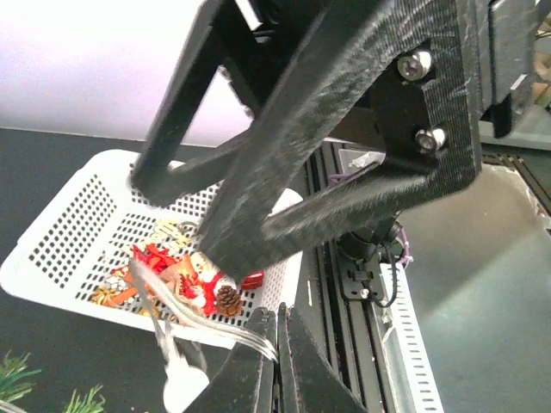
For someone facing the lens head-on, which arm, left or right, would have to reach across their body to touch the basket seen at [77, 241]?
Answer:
left
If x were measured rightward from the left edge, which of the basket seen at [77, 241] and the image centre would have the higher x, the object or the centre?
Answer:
the centre
